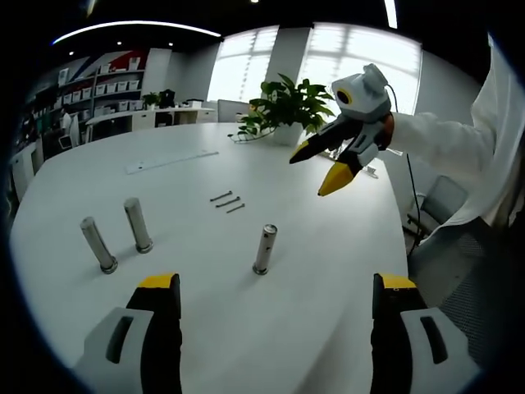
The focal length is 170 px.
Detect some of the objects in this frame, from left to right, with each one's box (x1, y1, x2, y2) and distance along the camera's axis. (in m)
1. green potted plant: [142, 92, 160, 110], 2.114 m
2. white storage bin: [188, 100, 202, 108], 2.976 m
3. gray chair: [217, 99, 249, 122], 1.492 m
4. green potted plant: [237, 74, 335, 146], 0.722 m

